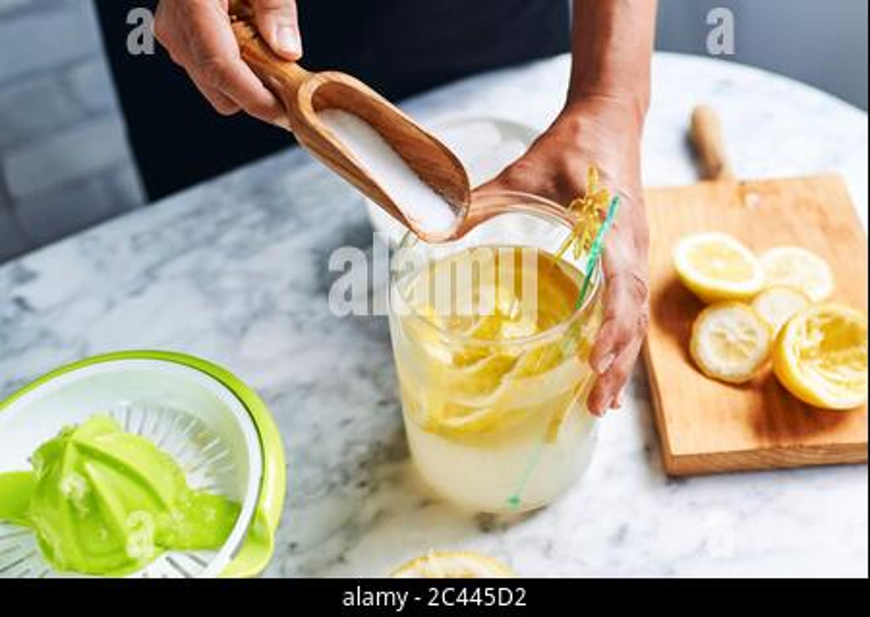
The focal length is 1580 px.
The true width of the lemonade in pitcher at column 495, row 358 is 9.8 cm.
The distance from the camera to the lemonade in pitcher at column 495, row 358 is 77.7 cm.
